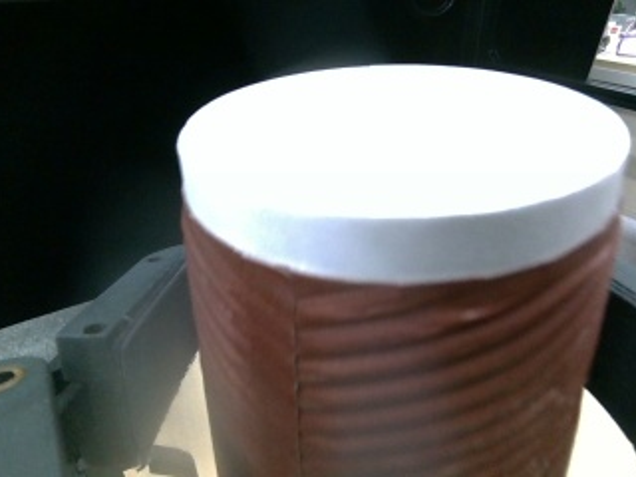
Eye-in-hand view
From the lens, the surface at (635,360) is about seven centimetres away.
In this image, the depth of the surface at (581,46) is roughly one hundred sixteen centimetres.
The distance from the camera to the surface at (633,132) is one hundred thirty-six centimetres.
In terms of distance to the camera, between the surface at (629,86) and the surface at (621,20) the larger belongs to the surface at (621,20).
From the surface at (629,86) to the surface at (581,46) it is seventeen centimetres.
